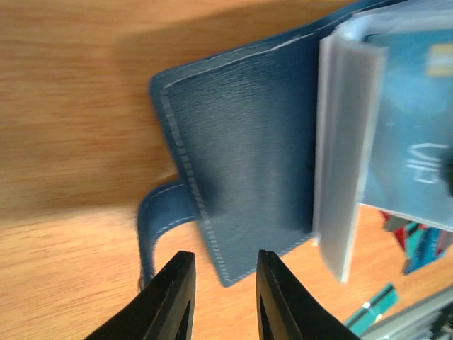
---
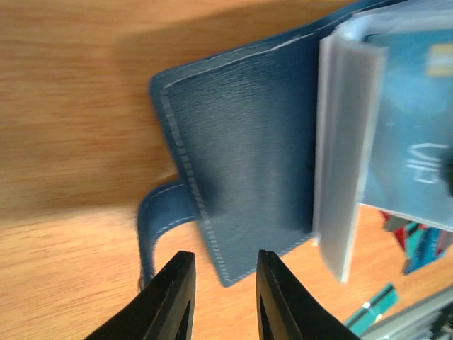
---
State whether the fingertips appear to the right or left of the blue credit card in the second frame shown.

Left.

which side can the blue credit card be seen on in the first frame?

Right.

